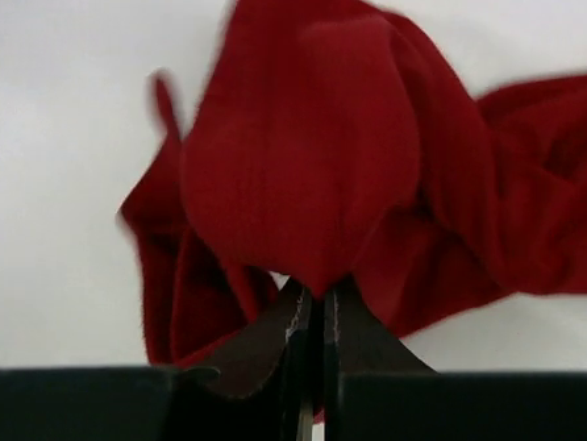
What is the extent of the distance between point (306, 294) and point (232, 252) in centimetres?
3.6

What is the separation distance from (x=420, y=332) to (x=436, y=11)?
0.159m

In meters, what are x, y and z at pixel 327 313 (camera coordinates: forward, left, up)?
(0.104, -0.007, -0.019)

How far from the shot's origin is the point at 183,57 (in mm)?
298

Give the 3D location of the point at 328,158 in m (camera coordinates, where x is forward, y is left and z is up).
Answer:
(0.149, -0.010, 0.018)

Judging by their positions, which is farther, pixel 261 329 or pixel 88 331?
pixel 88 331

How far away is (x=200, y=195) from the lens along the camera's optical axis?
0.150 metres

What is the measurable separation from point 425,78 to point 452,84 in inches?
0.57

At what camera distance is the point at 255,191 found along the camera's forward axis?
0.475 feet

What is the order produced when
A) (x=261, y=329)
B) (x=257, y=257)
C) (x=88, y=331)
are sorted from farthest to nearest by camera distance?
(x=88, y=331), (x=257, y=257), (x=261, y=329)

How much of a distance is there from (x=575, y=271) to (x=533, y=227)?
25mm

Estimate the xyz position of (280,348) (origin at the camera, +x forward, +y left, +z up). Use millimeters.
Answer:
(88, 2, -21)

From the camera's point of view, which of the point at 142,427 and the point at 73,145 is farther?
the point at 73,145

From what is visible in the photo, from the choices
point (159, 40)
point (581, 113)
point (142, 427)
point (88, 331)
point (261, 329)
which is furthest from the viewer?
point (88, 331)

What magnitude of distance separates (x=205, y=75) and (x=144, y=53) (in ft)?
0.142

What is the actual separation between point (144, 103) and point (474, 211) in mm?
198

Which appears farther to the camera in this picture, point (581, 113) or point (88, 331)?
point (88, 331)

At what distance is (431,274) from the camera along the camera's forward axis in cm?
24.5

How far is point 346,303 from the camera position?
10.9cm

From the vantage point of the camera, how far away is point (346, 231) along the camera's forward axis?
13.6cm

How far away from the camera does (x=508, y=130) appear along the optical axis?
0.229 metres

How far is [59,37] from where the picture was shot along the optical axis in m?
0.328

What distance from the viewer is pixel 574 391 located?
0.104 feet
